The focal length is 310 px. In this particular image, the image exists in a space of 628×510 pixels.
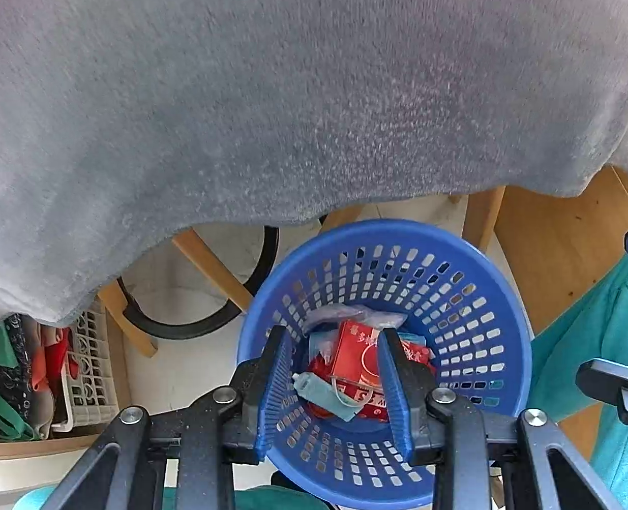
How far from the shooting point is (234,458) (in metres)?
0.06

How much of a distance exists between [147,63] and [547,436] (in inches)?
5.74

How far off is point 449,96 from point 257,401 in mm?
129

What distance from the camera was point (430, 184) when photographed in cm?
16.4

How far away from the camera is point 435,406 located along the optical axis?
0.07 metres

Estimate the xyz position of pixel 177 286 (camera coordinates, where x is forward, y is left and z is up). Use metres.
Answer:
(0.615, 0.288, -0.064)

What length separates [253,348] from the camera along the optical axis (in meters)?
0.24

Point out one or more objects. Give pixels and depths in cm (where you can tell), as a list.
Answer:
- blue slotted basket [475, 338]: 28.8 cm
- grey fleece cloth [310, 89]: 9.6 cm
- pale blue face mask [328, 394]
- red carton [356, 361]
- clear plastic bag [356, 315]

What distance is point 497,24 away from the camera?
73mm

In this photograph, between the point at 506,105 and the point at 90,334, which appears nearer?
the point at 506,105

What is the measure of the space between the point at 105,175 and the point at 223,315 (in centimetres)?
36.9

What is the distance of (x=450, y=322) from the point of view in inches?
12.60

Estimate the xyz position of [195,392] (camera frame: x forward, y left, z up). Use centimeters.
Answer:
(54.2, 23.6, -26.7)

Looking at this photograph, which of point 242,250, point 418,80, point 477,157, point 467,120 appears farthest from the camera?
point 242,250

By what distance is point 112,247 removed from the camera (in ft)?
0.47

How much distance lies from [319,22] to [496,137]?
0.11m

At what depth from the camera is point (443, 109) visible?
115mm

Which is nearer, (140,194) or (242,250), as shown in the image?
(140,194)
